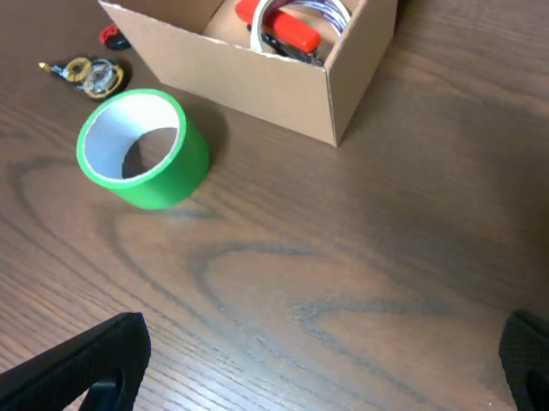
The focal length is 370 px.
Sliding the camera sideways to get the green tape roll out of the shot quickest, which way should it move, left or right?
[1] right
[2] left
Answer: 1
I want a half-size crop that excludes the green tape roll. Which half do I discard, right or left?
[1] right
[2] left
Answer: 2
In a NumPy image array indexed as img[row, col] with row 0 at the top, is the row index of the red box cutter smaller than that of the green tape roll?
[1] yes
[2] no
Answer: 1
